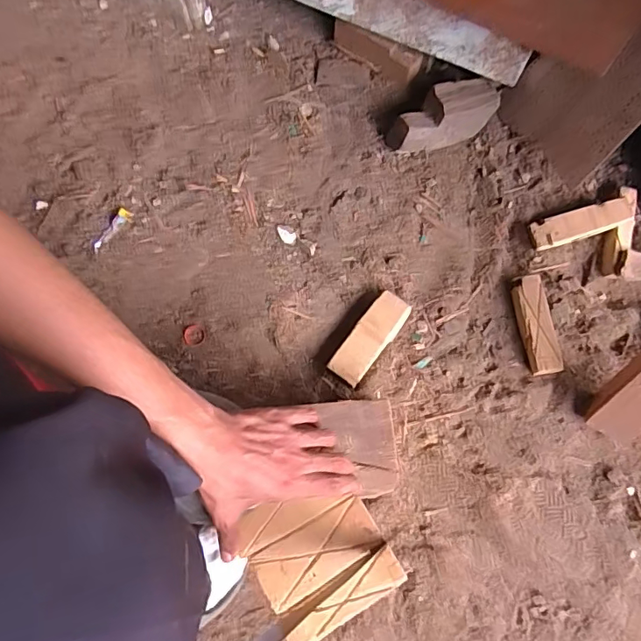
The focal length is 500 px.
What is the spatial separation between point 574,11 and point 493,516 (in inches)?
21.86

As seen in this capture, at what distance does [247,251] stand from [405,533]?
15.87 inches

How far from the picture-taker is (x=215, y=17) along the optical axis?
0.74 metres

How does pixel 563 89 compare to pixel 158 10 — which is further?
pixel 158 10

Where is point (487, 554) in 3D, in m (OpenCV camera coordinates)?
(0.194, 0.273, 0.587)

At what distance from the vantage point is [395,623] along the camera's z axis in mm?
570

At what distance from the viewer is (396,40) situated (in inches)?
26.57

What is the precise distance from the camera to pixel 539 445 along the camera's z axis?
2.026ft

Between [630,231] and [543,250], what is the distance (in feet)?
0.36

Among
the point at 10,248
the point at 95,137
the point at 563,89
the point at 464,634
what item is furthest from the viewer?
the point at 95,137

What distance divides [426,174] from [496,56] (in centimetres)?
16.4

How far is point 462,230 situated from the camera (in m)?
0.69

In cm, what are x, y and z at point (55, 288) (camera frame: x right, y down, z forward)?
(-16.7, -2.0, 31.7)

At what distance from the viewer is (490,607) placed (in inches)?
22.54

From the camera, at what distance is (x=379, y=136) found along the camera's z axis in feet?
2.31

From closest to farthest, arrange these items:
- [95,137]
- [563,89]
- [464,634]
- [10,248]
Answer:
[10,248] < [464,634] < [563,89] < [95,137]

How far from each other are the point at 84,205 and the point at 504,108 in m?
0.59

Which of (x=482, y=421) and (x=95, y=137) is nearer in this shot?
(x=482, y=421)

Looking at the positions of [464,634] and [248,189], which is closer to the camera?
[464,634]

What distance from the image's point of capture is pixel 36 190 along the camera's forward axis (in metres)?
0.68

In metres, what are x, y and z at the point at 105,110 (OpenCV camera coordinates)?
(-0.302, -0.295, 0.708)

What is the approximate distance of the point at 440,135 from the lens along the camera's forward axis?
0.69m

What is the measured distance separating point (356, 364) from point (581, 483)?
0.997 ft
